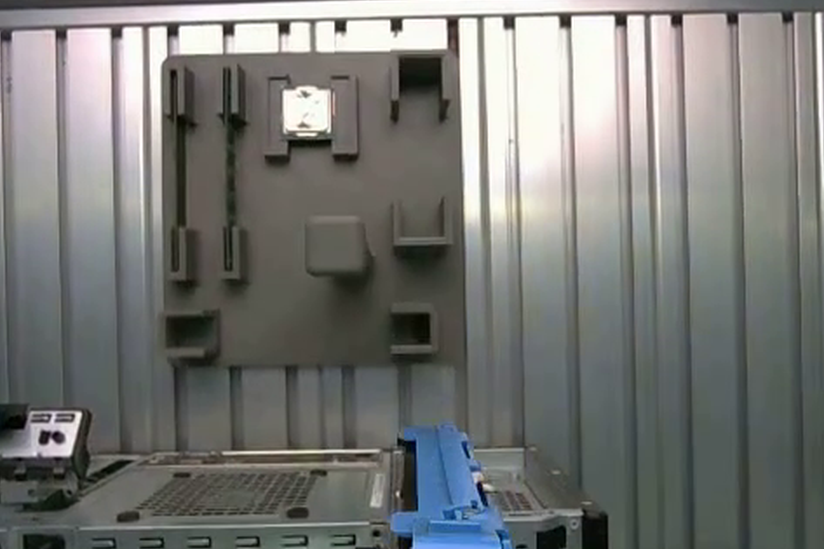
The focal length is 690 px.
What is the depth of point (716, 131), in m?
0.488
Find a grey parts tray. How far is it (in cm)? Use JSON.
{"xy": [312, 166], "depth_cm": 47.7}
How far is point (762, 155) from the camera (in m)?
0.488
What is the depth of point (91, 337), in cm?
48.8
